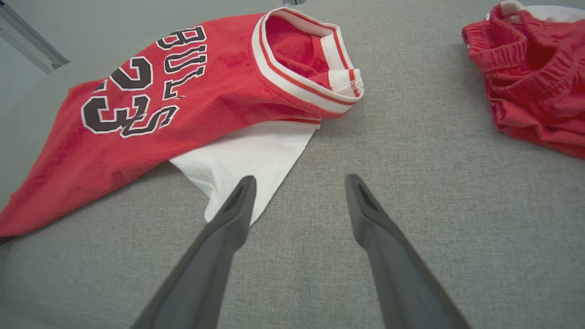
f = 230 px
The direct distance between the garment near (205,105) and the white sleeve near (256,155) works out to 6.2 centimeters.
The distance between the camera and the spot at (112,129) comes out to 24.7 centimeters.
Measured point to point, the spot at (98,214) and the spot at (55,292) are 9.2 centimeters apart.
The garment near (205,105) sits 19.5 centimeters from the camera.
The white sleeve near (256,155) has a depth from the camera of 20.5 centimeters.
